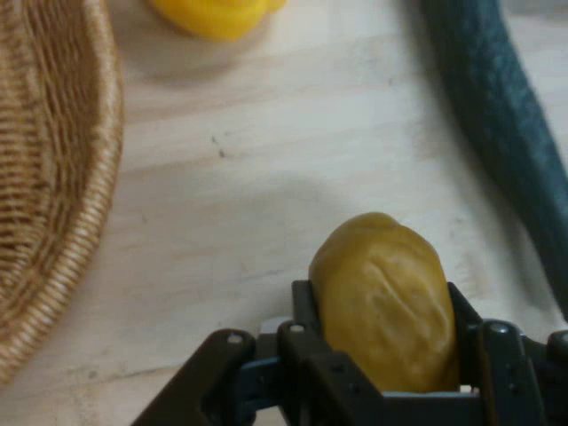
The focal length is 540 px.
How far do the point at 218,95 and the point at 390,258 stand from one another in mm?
151

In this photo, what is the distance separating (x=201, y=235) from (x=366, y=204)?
8.3 cm

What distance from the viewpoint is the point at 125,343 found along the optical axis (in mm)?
247

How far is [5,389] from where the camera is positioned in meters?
0.241

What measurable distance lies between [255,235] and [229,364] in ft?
0.464

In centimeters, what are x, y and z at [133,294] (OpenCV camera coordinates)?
(-7.1, 3.8, 25.2)

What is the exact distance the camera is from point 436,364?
14.6 centimetres

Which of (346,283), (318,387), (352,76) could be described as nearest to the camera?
(318,387)

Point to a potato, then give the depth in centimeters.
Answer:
(386, 296), 15.4 centimeters

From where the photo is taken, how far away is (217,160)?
0.268m

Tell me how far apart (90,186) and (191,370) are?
90mm

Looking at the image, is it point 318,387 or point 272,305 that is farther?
point 272,305

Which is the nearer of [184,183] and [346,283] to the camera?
[346,283]

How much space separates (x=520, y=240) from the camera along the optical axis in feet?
0.872

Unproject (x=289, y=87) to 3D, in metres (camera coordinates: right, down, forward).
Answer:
(0.003, -0.065, 0.278)

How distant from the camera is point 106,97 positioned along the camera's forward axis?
190 millimetres

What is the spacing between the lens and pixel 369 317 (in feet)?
0.499

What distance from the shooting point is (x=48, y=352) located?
0.245 metres
